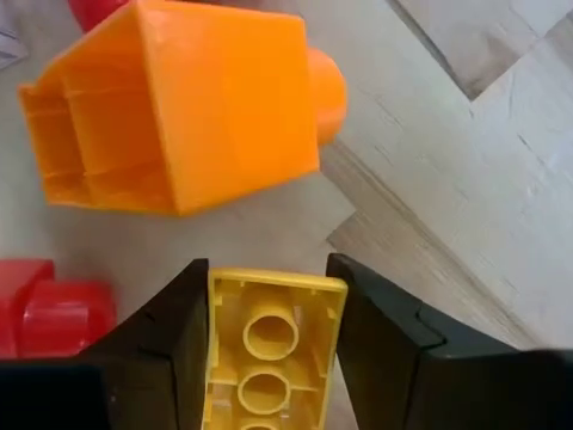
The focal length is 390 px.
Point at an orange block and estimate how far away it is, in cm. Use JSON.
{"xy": [184, 109], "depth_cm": 5.9}
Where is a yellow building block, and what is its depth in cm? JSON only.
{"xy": [273, 309], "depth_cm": 9.0}
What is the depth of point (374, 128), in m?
0.113
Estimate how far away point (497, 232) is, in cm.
11.9
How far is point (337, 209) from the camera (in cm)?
11.8
